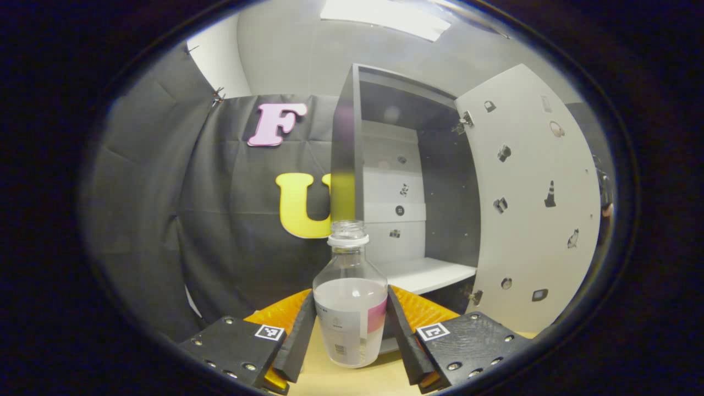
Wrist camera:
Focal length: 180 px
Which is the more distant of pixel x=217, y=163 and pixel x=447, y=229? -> Pixel x=217, y=163.
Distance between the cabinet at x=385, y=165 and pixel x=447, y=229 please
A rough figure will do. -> 36 cm.
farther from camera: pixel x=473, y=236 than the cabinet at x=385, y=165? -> No.
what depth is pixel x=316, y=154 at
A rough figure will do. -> 82 cm.
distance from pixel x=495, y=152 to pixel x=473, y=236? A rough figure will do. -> 28 cm.
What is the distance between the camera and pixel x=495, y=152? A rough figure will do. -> 33 cm.
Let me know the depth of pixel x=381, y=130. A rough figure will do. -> 70 cm.
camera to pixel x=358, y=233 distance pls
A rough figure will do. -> 12 cm.
